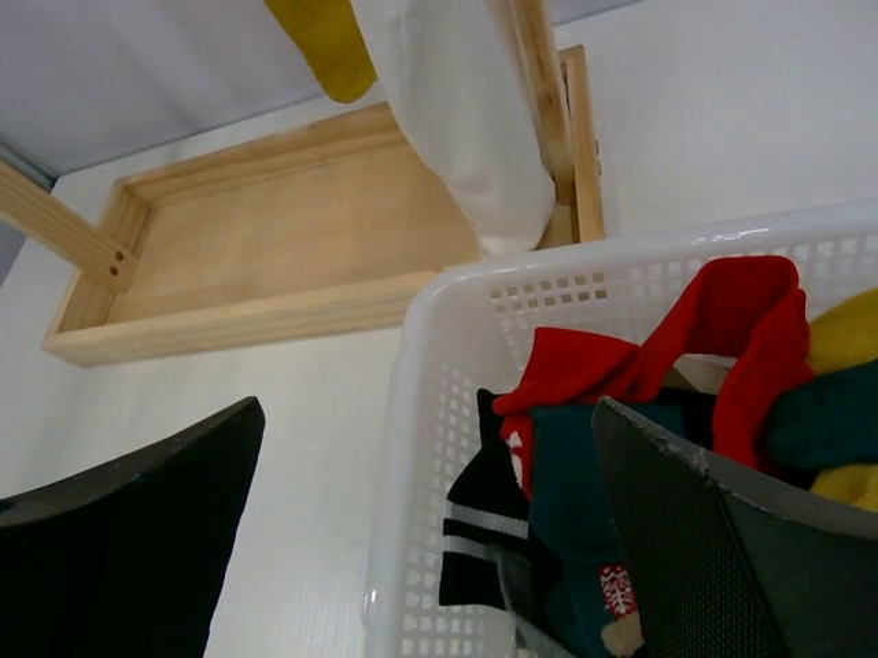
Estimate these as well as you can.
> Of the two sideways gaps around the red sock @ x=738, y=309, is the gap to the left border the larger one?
yes
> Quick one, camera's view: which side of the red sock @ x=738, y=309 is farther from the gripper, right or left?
right
